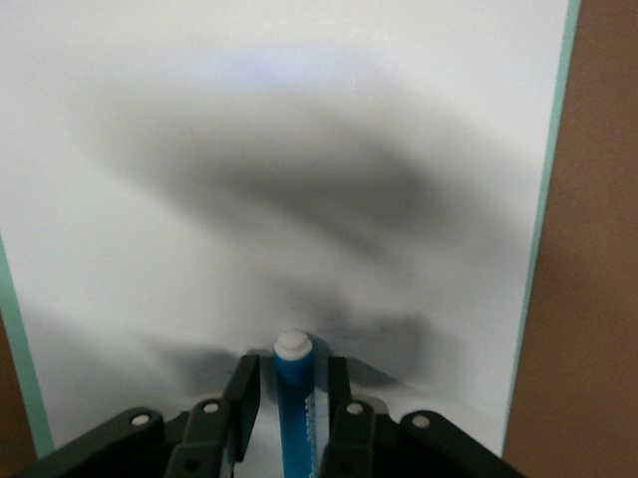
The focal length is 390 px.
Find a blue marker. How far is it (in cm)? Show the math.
Position in the image: (293, 346)
Opposite edges: (278, 405), (314, 403)
Span in the image = sqrt((314 - 278)^2 + (405 - 403)^2) = 36 px
Actual span: about 1.4 cm
Distance = focal length * actual span / span in the image = 390 * 1.4 / 36 = 15.2 cm
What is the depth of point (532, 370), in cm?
15.9
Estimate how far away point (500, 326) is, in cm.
15.3
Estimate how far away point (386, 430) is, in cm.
11.4
